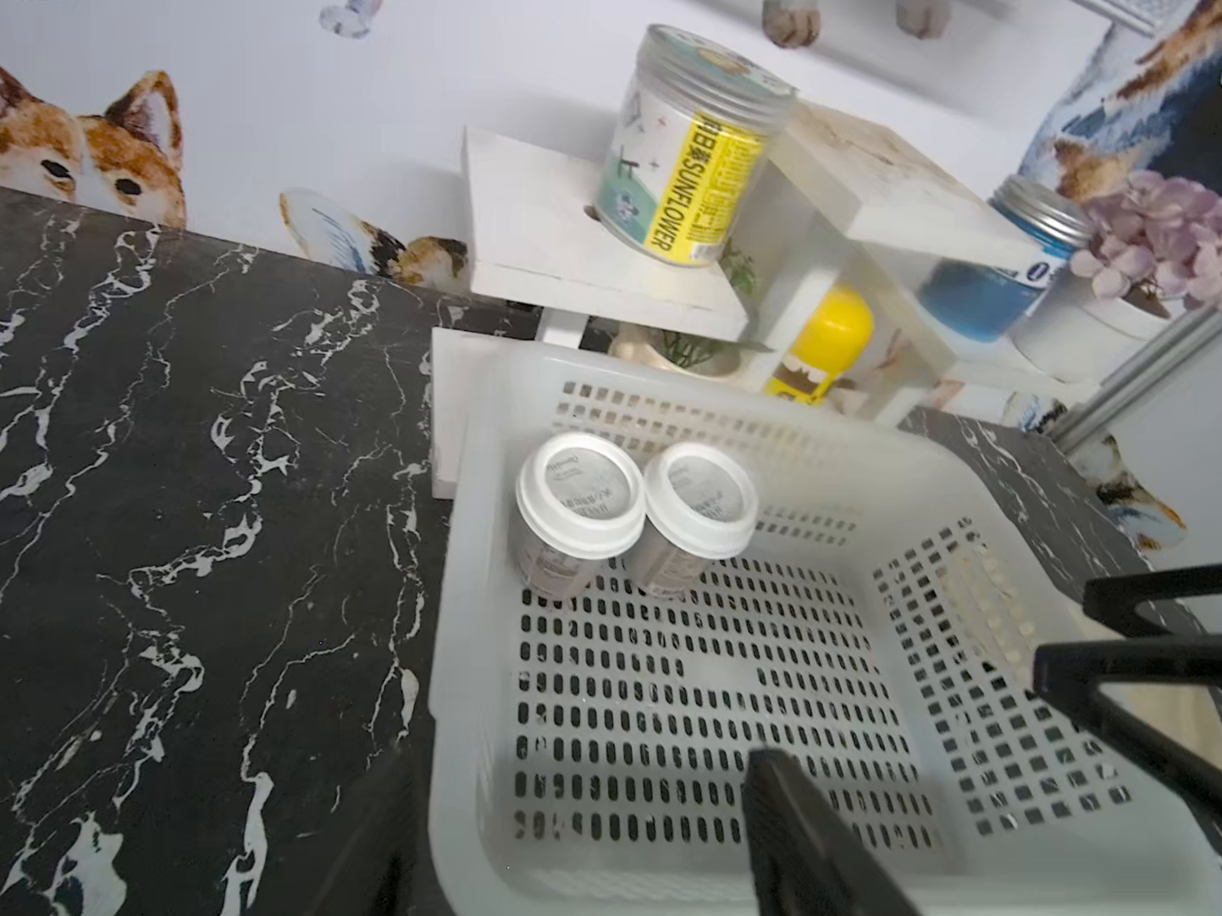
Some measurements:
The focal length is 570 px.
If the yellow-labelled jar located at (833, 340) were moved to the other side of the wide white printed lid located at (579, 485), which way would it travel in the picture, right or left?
left
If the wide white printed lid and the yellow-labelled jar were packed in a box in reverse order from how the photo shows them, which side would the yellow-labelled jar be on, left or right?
left
